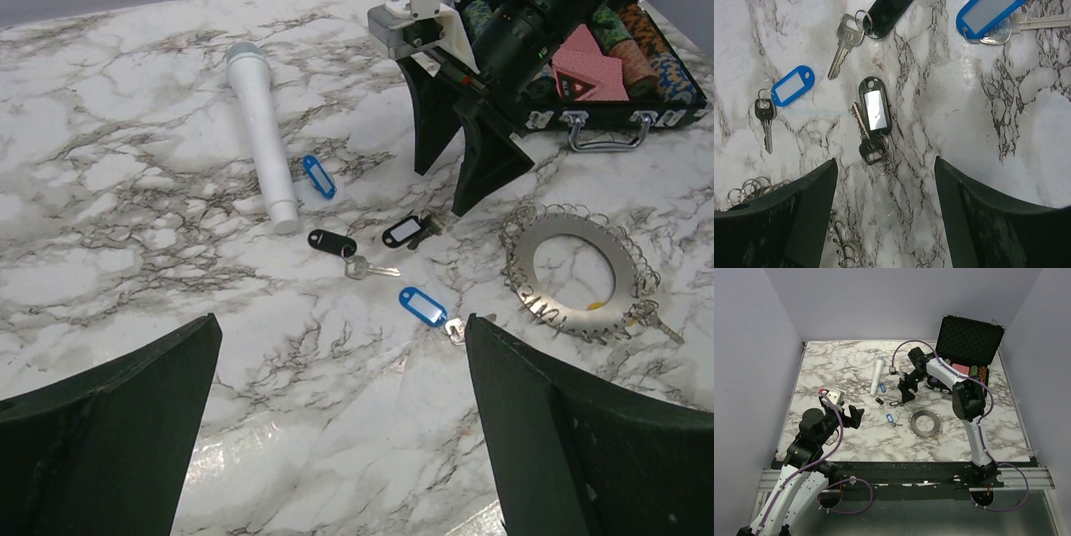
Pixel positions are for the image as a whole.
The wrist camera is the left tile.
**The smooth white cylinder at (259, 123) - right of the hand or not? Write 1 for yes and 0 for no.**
0

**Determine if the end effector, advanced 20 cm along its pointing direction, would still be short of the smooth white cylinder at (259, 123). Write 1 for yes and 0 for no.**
1

